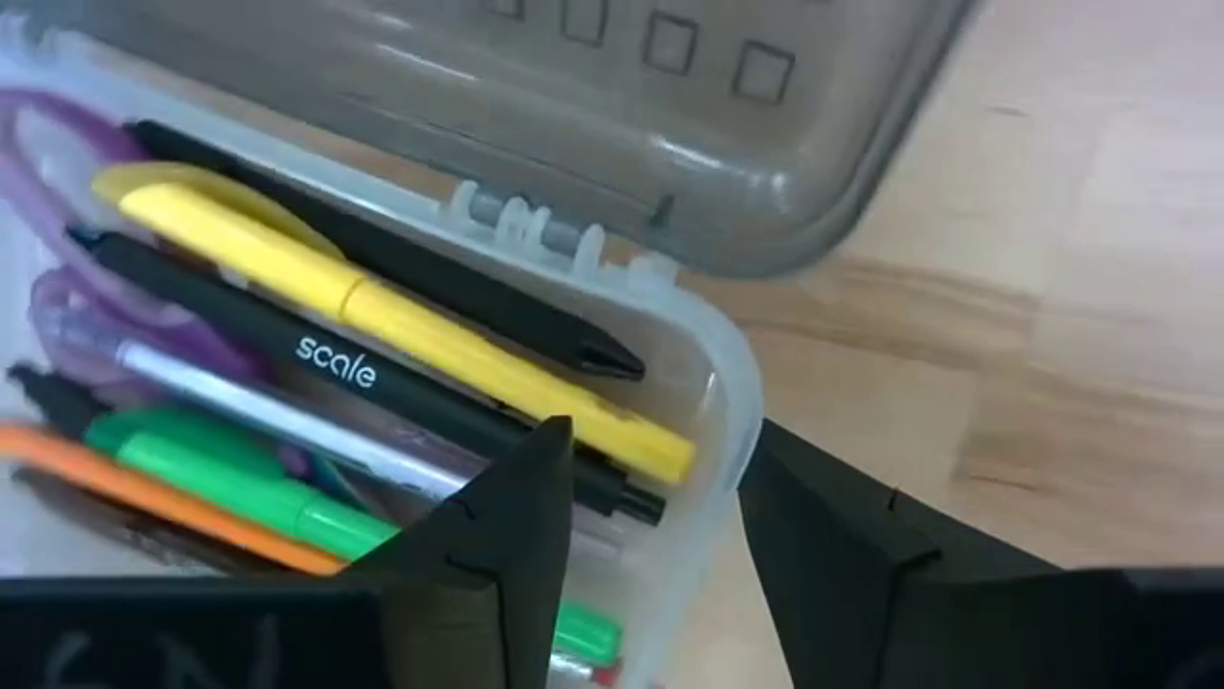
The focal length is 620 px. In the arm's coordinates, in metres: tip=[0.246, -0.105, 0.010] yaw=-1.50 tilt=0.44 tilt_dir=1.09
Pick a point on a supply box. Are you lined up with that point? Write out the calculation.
Supply box: pixel (718, 414)
Spot straight below the gripper: (675, 446)
Error right in the image ≈ 0.004 m
Error up in the image ≈ 0.002 m
Image right, in the arm's axes = (cos(yaw), sin(yaw)) = (cos(-1.50), sin(-1.50)) = (0.071, -0.997)
Image up, in the arm's axes = (-sin(yaw), cos(yaw)) = (0.997, 0.071)
Move = error right × image right + error up × image up = 0.004 × (0.071, -0.997) + 0.002 × (0.997, 0.071) = (0.002, -0.004) m
New position = tip + move = (0.246, -0.105) + (0.002, -0.004) = (0.248, -0.109) m
Length of the move = √(0.002² + (-0.004)²) = 0.004 m
Lined up (within 0.02 m)? 0.004 < 0.02, so yes
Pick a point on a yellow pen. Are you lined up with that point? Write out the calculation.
Yellow pen: pixel (383, 305)
Spot straight below the gripper: (675, 446)
Error right in the image ≈ -0.052 m
Error up in the image ≈ 0.025 m
Image right, in the arm's axes = (cos(yaw), sin(yaw)) = (cos(-1.50), sin(-1.50)) = (0.071, -0.997)
Image up, in the arm's axes = (-sin(yaw), cos(yaw)) = (0.997, 0.071)
Move = error right × image right + error up × image up = -0.052 × (0.071, -0.997) + 0.025 × (0.997, 0.071) = (0.021, 0.054) m
New position = tip + move = (0.246, -0.105) + (0.021, 0.054) = (0.267, -0.051) m
Length of the move = √(0.021² + 0.054²) = 0.058 m
Lined up (within 0.02 m)? 0.058 ≥ 0.02, so no
